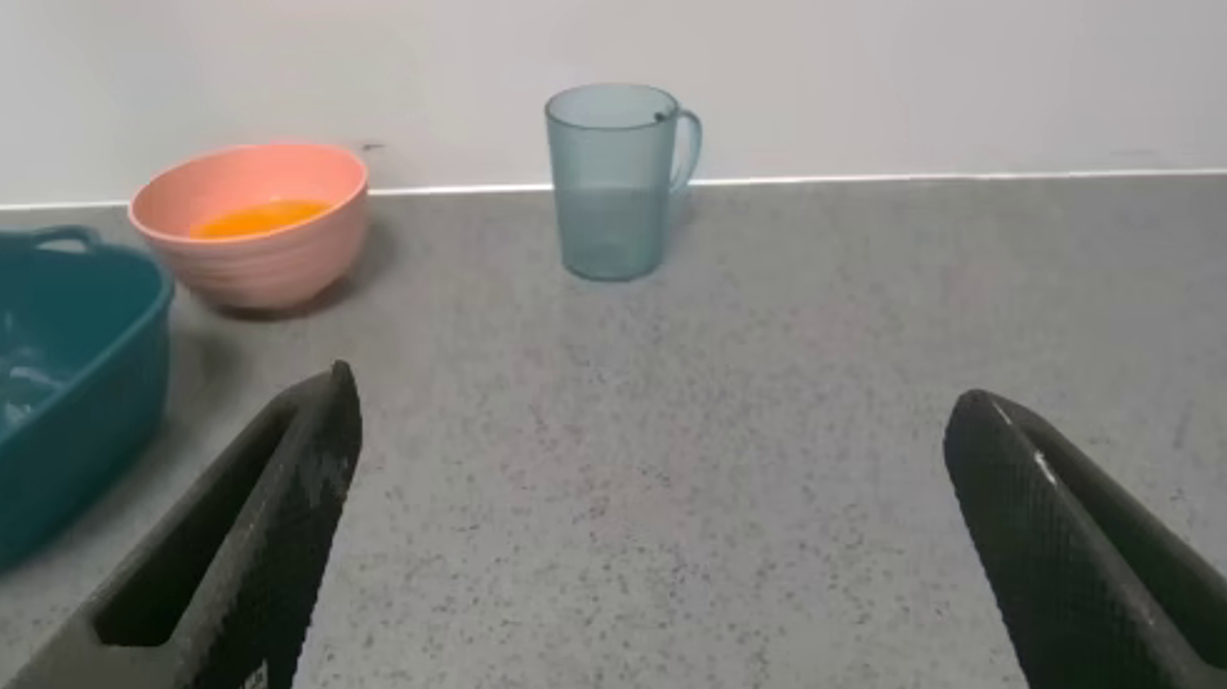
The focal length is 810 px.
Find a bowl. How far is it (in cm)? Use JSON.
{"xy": [266, 270], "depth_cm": 48.5}
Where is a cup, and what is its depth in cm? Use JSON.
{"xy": [615, 220], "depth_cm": 52.3}
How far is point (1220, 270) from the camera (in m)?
0.549
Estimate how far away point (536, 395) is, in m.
0.465
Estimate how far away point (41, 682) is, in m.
0.072
